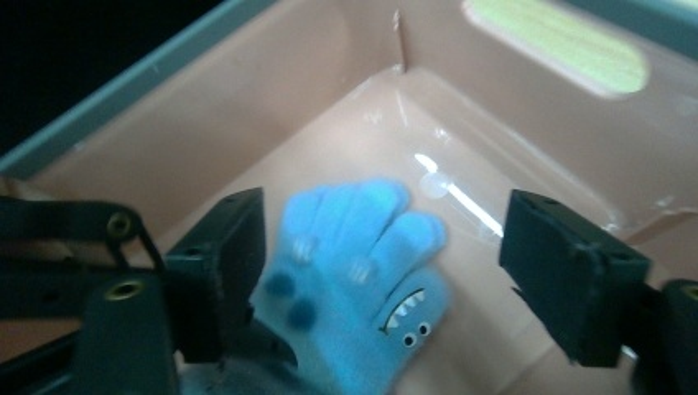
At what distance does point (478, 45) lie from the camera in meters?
0.171

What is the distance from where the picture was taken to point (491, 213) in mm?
173

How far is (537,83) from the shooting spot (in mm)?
155

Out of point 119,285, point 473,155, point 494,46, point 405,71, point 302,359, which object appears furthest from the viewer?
point 405,71

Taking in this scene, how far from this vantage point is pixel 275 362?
0.116m

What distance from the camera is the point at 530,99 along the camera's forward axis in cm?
16.4

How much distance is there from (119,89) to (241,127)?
6.0cm

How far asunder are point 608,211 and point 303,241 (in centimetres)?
13.9

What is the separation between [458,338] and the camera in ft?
0.502

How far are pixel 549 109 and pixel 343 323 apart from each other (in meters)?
0.129

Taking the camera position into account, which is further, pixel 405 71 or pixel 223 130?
pixel 405 71

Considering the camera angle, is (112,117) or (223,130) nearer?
(112,117)

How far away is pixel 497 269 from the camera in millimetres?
161

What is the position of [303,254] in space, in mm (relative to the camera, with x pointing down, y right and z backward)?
(25, -20, -161)

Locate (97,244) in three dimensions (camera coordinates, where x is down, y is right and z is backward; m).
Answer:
(0.009, -0.051, -0.073)

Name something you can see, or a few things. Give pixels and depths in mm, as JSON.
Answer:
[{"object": "blue glove", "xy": [354, 280], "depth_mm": 152}]

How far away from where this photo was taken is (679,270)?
0.146 metres

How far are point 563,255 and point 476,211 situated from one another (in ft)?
0.340
